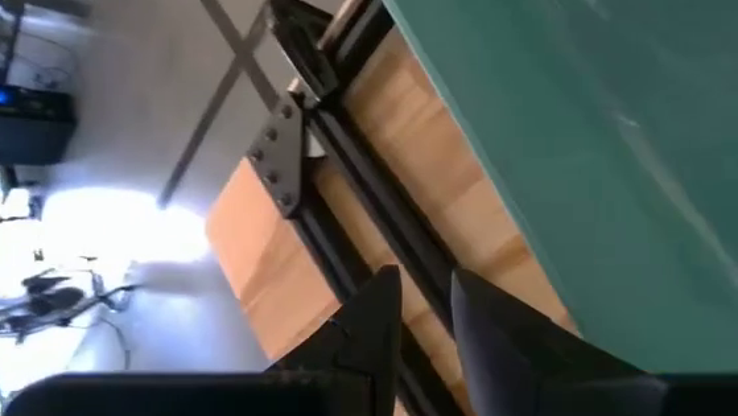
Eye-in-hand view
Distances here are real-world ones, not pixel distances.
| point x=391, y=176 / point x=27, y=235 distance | 402 cm |
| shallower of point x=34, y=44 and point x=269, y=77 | point x=269, y=77 |
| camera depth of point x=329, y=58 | 27 cm |
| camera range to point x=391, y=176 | 26 cm |
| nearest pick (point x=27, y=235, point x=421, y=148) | point x=421, y=148 |
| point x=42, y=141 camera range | 260 cm |
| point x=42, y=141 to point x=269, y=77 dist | 188 cm |
